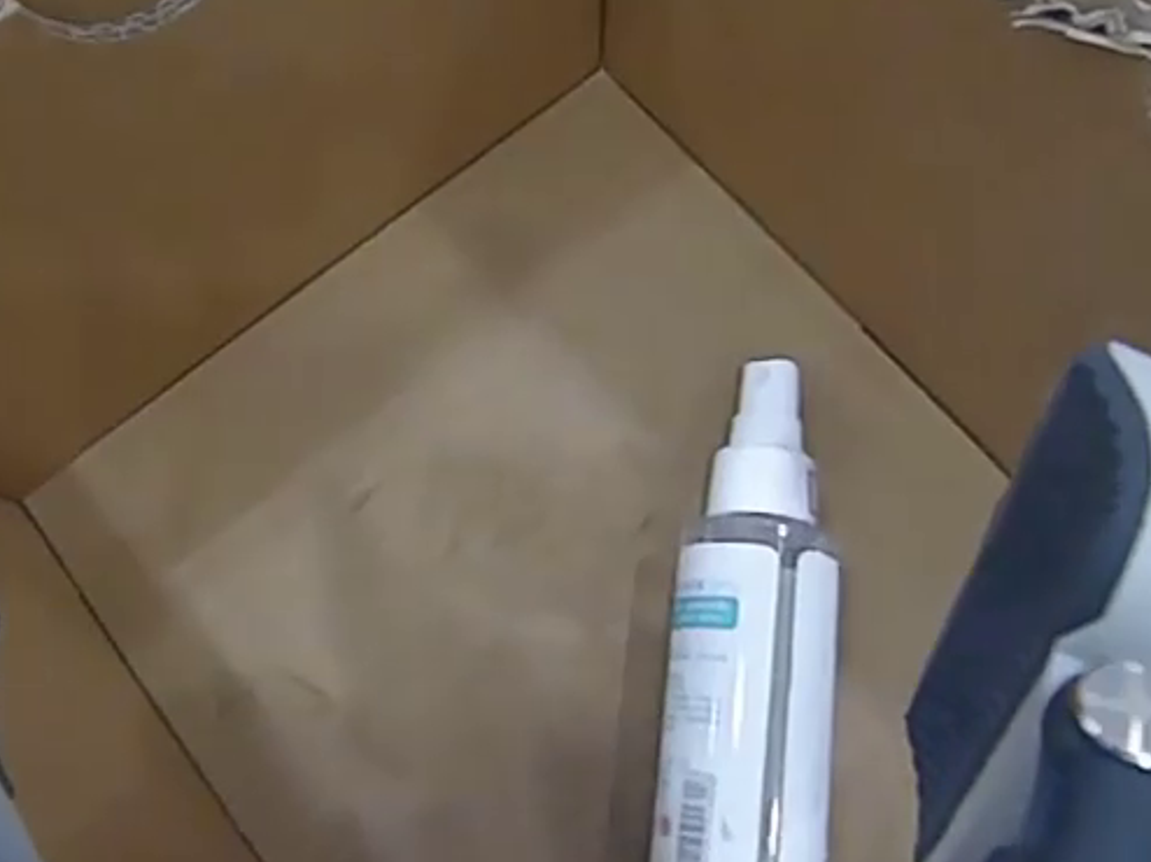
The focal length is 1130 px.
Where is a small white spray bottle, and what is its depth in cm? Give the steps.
Pixel: (749, 674)
Endpoints: (667, 648), (837, 659)
Apparent size = sqrt((837 - 667)^2 + (659 - 648)^2) = 170 px
Actual size ≈ 3.9 cm
Depth = focal length * actual size / apparent size = 1130 * 3.9 / 170 = 25.9 cm
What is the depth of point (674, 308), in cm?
31.8
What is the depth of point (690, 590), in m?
0.266
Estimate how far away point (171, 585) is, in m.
0.300
